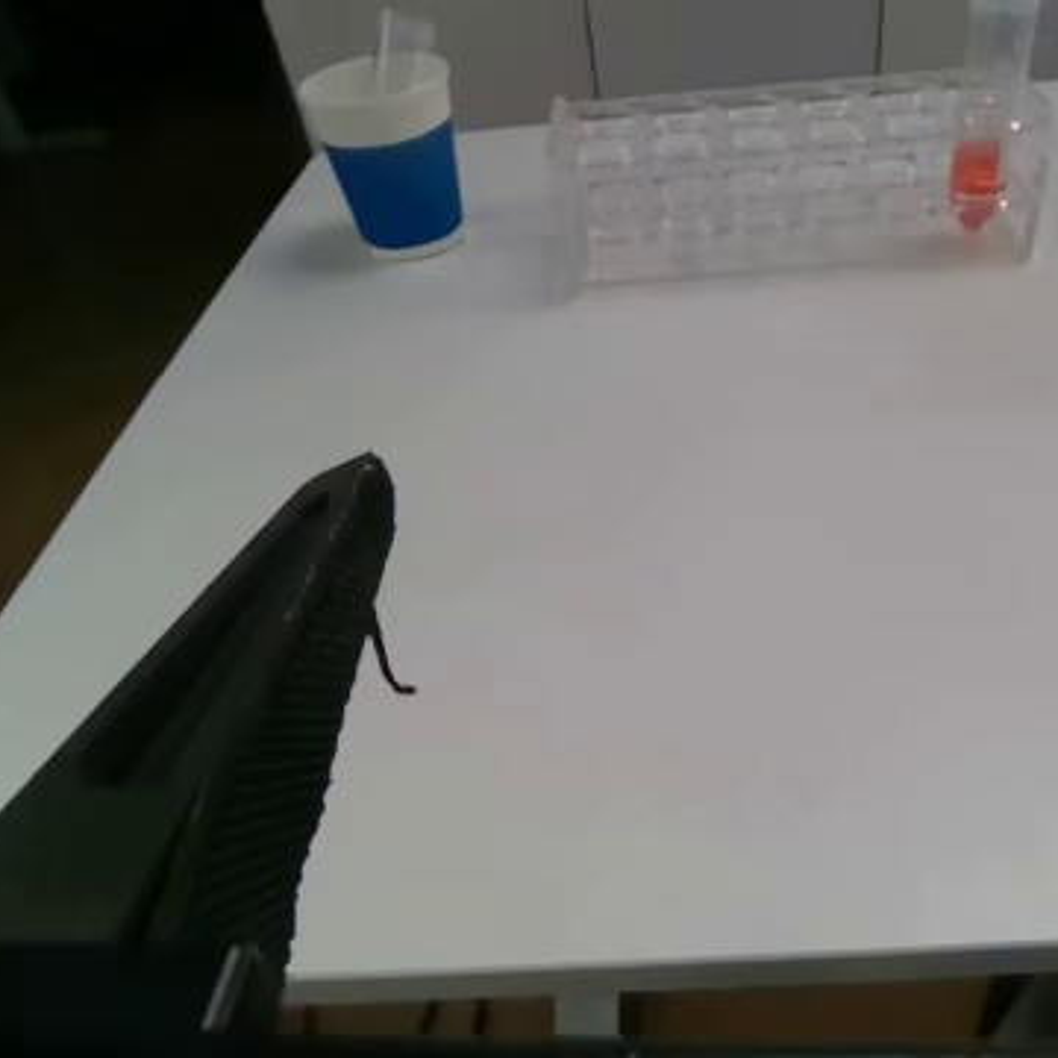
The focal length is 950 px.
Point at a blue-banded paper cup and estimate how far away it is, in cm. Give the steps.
Location: (383, 130)
Edge pixels: (333, 163), (453, 151)
Size in the image = √((453 - 333)² + (163 - 151)²) = 121 px
True size ≈ 6.2 cm
Depth = focal length × true size / size in the image = 950 × 6.2 / 121 = 48.7 cm
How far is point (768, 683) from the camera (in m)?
0.301
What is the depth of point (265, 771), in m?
0.083
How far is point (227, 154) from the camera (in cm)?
277.2
